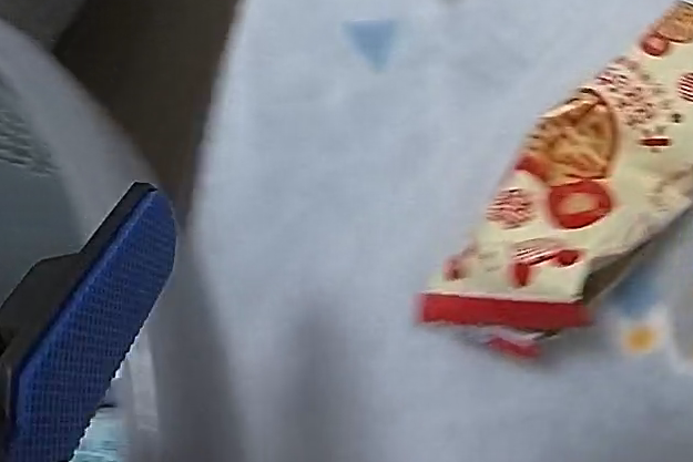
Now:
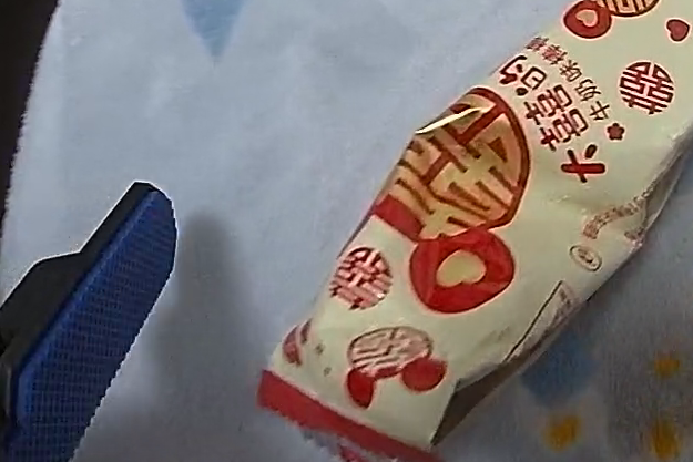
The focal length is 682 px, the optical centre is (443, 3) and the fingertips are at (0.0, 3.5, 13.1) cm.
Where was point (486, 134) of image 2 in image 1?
[589, 118]
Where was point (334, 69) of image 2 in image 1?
[465, 81]
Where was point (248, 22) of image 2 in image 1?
[401, 46]
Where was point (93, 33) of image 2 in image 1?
[275, 51]
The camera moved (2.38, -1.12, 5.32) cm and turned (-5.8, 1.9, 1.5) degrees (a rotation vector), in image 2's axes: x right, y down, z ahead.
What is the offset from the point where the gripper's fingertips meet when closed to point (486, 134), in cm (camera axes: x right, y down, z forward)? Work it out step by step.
In image 1: (589, 118)
Lens distortion: small
Corrected for the turn = (589, 118) rotated by (5.8, -1.9, -1.5) degrees = (566, 44)
Disparity in y = 44 - 134 = -90 px
Pixels from centre = 44 - 3 = 41 px
Depth = (focal length × move down - pixels from centre × move ahead) / disparity = (682 × (-1.12) - 41 × 5.32) / (-90) = (-763.84 - 218.12) / (-90) = -981.96 / (-90) = 10.9 cm
Right of the camera = (x - centre x) × depth / focal length = (486 - 443) × 10.9 / 682 = 0.7 cm
Down from the camera = (y - centre y) × depth / focal length = (134 - 3) × 10.9 / 682 = 2.1 cm
From the fingertips = (right, down, depth) - fingertips = (0.7, 2.1, 10.9) - (0.0, 3.5, 13.1) = (0.7, -1.4, -2.2) cm
Would the fingertips close on that exact spot? no
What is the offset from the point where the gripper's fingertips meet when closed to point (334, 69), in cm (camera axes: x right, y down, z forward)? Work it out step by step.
In image 1: (465, 81)
Lens distortion: small
Corrected for the turn = (465, 81) rotated by (5.8, -1.9, -1.5) degrees = (443, 11)
Disparity in x = 443 - 334 = 109 px
Pixels from centre = 443 - 443 = 0 px
Depth = (focal length × move right - pixels from centre × move ahead) / disparity = (682 × 2.38 - 0 × 5.32) / 109 = (1623.16 - 0) / 109 = 1623.16 / 109 = 14.9 cm
Right of the camera = (x - centre x) × depth / focal length = (334 - 443) × 14.9 / 682 = -2.4 cm
Down from the camera = (y - centre y) × depth / focal length = (69 - 3) × 14.9 / 682 = 1.4 cm
From the fingertips = (right, down, depth) - fingertips = (-2.4, 1.4, 14.9) - (0.0, 3.5, 13.1) = (-2.4, -2.1, 1.8) cm
Would the fingertips close on that exact spot? no
